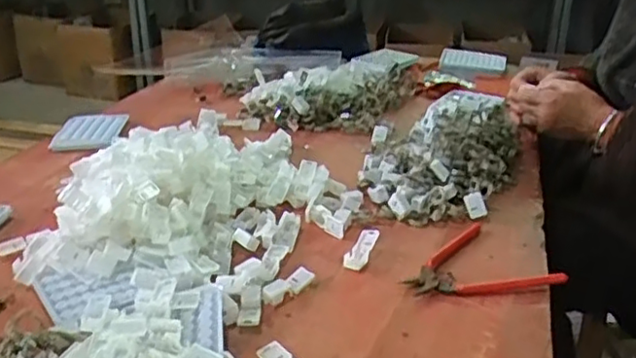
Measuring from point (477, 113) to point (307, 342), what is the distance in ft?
1.343

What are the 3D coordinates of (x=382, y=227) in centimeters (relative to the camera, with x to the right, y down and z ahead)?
(7.1, 5.3, 70.3)

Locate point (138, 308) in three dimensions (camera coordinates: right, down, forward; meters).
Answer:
(-0.153, 0.110, 0.547)

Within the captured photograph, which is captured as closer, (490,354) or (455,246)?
(490,354)

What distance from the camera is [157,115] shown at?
104.9 cm

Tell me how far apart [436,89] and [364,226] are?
483mm

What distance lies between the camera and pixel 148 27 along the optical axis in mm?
2552

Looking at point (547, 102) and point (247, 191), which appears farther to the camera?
point (547, 102)

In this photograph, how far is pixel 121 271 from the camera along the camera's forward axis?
2.018ft

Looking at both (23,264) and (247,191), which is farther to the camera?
(247,191)

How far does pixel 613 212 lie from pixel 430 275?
0.343 meters

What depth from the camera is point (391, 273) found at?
0.631 meters

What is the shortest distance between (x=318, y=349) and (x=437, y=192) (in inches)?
11.07

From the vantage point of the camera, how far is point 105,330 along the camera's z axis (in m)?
0.515

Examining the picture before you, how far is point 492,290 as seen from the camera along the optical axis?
594 mm

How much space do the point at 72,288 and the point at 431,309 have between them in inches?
12.95

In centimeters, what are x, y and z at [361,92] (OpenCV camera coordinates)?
(7.2, -14.3, 107.1)

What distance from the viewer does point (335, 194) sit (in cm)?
77.2

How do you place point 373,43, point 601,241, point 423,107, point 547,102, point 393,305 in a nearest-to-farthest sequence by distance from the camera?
point 393,305, point 601,241, point 547,102, point 423,107, point 373,43

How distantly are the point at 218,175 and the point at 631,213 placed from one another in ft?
1.703

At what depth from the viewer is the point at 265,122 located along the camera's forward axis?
3.256 ft

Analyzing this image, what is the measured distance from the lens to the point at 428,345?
1.750ft

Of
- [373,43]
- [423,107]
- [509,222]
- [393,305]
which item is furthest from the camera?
[373,43]
